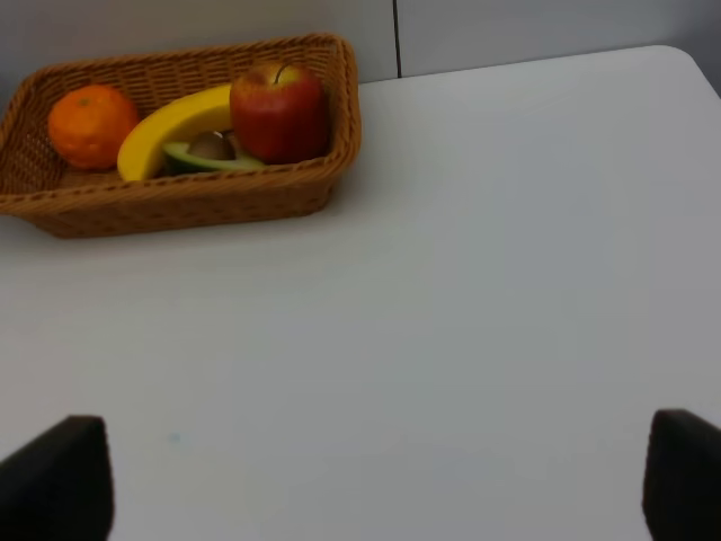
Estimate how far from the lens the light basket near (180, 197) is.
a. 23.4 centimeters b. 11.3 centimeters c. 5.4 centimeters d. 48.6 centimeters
d

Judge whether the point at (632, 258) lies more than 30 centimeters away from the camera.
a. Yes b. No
a

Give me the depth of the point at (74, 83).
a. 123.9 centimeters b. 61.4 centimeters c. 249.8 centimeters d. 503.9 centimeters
b

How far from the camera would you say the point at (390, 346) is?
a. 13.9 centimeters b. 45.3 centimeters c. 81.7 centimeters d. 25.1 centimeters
b

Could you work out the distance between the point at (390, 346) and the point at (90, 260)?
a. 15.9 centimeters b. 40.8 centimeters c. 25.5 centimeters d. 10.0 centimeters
c

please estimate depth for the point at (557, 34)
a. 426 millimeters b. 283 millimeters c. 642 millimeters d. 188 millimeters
c

